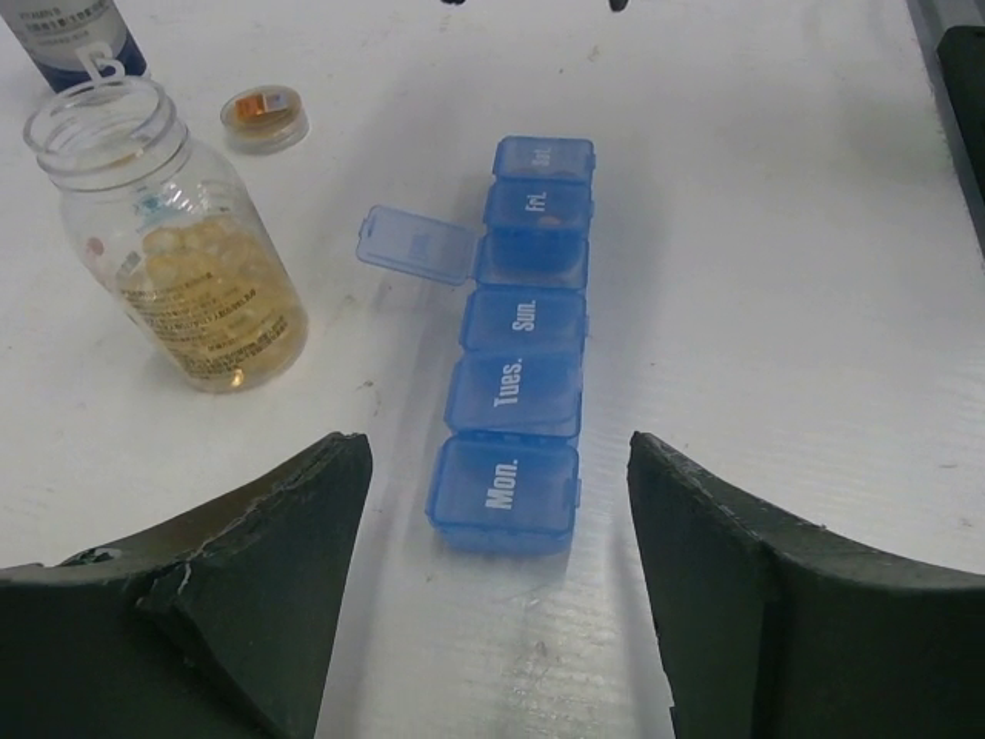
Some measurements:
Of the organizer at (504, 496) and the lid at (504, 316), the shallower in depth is the organizer.
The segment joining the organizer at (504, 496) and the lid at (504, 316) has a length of 6 cm.
